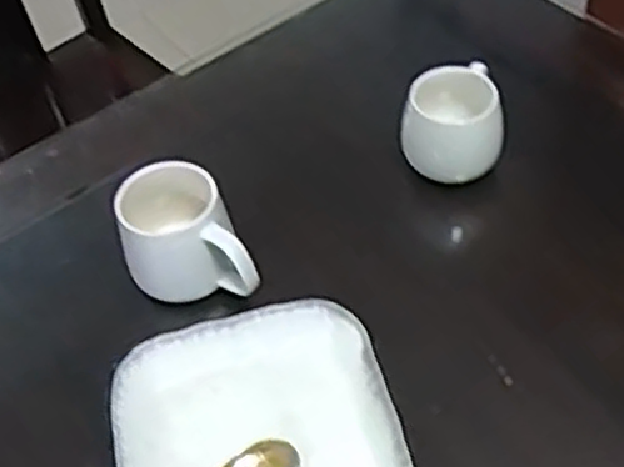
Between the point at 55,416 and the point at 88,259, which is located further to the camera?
the point at 88,259

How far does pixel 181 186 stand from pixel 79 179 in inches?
6.62

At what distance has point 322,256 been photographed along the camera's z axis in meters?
0.808

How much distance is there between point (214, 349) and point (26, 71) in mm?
1146

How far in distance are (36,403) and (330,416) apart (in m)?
0.241

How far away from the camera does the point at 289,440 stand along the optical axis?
0.629 m

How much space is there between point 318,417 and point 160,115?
38.7cm

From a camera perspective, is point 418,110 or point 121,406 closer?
point 121,406

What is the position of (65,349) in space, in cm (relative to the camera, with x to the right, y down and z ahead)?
(-20.5, 9.6, 72.5)

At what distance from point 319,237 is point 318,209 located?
0.033m

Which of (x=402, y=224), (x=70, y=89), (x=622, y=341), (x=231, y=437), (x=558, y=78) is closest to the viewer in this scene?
(x=231, y=437)

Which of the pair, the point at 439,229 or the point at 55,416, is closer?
the point at 55,416

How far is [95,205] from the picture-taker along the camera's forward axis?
2.676 ft

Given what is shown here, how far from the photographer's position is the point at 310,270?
80.0 centimetres

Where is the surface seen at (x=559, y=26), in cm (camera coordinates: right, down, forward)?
(30.5, -25.5, 107.3)

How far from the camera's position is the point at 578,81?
1.124 m

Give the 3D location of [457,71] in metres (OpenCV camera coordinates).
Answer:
(0.127, -0.142, 0.765)

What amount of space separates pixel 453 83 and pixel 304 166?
0.179 m

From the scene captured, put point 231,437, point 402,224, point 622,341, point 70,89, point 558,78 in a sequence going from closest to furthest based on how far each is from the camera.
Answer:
point 231,437, point 622,341, point 402,224, point 558,78, point 70,89

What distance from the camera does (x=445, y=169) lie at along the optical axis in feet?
2.553

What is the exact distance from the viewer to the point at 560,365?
705 mm

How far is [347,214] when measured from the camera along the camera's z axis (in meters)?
0.836

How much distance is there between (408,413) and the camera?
0.636 m
